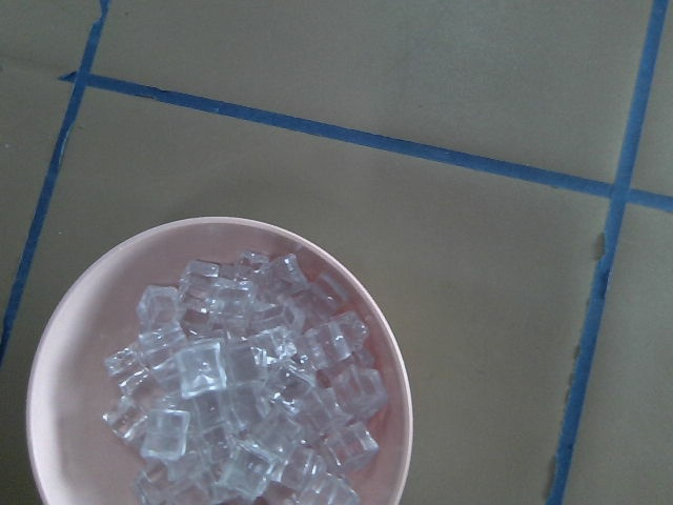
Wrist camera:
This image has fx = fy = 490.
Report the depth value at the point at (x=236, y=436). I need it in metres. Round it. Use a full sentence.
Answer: The point at (x=236, y=436) lies at roughly 0.28 m from the camera.
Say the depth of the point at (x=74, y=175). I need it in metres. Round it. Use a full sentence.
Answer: From where the picture was taken, the point at (x=74, y=175) is about 0.38 m away.
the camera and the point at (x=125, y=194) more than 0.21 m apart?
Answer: yes
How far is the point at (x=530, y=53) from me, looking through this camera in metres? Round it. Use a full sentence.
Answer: The distance between the lens and the point at (x=530, y=53) is 0.35 m.
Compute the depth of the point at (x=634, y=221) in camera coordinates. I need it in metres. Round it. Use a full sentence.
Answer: Relative to the camera, the point at (x=634, y=221) sits at a depth of 0.33 m.
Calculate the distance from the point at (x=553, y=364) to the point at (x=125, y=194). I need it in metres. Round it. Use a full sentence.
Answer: The distance from the point at (x=553, y=364) to the point at (x=125, y=194) is 0.33 m.
